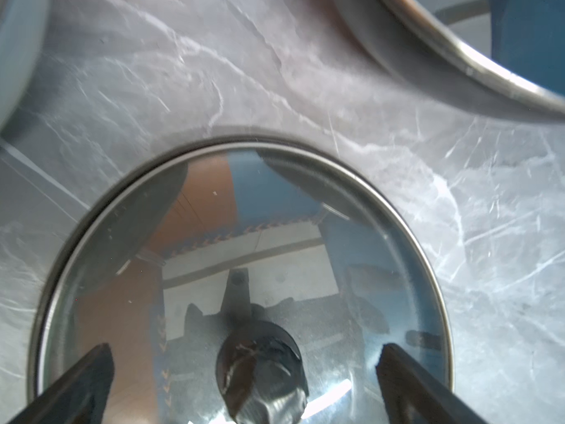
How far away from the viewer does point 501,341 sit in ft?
0.743

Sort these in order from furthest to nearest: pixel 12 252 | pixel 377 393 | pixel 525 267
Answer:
pixel 525 267, pixel 377 393, pixel 12 252

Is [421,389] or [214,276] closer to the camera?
[421,389]

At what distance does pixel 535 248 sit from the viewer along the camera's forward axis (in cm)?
24.0

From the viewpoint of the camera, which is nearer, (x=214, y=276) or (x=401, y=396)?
(x=401, y=396)

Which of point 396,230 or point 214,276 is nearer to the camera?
point 214,276

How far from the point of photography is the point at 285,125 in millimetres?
204

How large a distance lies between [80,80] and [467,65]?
0.741 feet

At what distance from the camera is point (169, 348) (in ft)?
0.562

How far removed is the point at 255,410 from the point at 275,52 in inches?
8.30

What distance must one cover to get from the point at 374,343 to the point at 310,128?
0.148 meters

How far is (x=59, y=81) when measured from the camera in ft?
0.560

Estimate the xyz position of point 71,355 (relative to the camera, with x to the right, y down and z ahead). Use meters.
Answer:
(-0.129, 0.082, 0.156)

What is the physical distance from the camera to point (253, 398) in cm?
11.8

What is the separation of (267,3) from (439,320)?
0.249 m

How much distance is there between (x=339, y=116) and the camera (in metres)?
0.214

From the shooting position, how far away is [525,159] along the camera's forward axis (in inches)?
9.69

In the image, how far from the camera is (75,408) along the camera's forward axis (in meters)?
0.070

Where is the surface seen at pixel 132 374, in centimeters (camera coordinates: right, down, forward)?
(-9.4, 9.5, 16.4)

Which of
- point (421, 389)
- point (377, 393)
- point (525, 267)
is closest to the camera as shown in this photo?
point (421, 389)

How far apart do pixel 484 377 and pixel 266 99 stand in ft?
0.798

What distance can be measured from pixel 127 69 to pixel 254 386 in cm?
20.1

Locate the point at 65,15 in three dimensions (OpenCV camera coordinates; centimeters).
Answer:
(-15.5, -13.1, 17.5)
